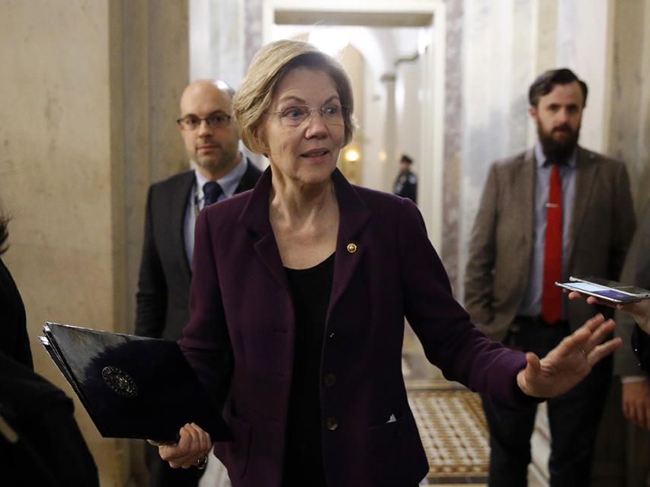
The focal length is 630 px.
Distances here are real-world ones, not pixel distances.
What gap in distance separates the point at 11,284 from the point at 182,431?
1.71ft

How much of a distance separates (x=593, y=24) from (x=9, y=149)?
291 cm

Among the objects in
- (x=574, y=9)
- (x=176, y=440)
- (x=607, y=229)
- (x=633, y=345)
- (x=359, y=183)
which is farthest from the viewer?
(x=359, y=183)

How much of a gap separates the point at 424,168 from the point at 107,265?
408 centimetres

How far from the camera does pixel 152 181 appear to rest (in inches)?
122

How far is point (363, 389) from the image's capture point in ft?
4.96

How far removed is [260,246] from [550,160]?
1963 millimetres

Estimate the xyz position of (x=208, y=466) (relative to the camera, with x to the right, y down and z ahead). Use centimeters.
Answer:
(-63, 120, 342)

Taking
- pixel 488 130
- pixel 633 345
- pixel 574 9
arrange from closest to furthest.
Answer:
pixel 633 345
pixel 574 9
pixel 488 130

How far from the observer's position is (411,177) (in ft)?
35.0

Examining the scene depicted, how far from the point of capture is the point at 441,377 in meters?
5.81

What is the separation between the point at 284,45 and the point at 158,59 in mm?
1727

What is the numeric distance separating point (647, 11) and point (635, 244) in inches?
52.0

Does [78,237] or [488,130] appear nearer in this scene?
[78,237]

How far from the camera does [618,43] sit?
10.3ft

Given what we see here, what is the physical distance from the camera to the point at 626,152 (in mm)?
3192

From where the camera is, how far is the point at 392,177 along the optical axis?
15.6 meters

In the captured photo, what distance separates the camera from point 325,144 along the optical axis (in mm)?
1542

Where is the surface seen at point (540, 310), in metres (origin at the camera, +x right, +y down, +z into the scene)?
(1.00, 0.31, 2.94)

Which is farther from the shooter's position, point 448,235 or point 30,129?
point 448,235

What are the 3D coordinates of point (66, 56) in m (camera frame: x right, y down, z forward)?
(-1.00, -0.72, 2.44)

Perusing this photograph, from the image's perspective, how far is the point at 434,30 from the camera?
5817 mm

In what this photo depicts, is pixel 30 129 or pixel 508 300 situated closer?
pixel 30 129
